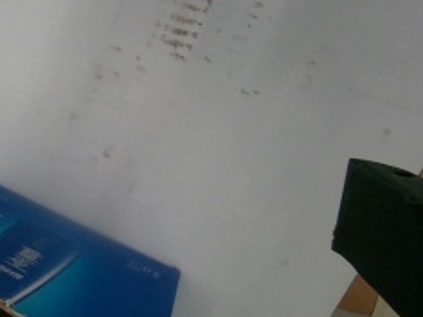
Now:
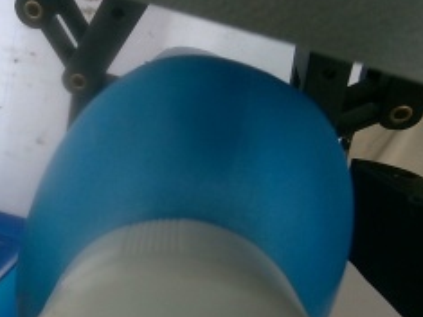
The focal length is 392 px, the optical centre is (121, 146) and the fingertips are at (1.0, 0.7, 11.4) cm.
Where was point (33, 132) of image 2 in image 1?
[101, 145]
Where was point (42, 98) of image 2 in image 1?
[115, 114]
